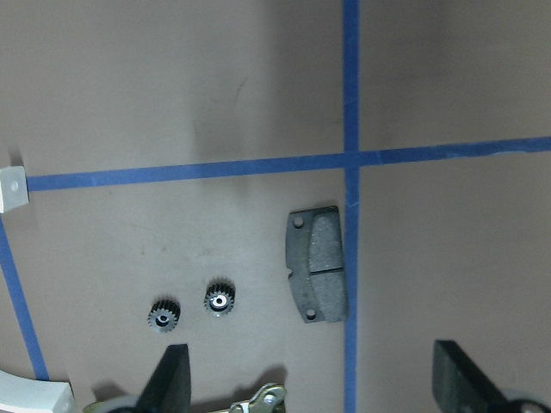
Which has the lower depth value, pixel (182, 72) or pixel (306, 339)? pixel (182, 72)
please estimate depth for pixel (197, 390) about 32.3 centimeters
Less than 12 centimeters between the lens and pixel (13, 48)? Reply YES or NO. NO
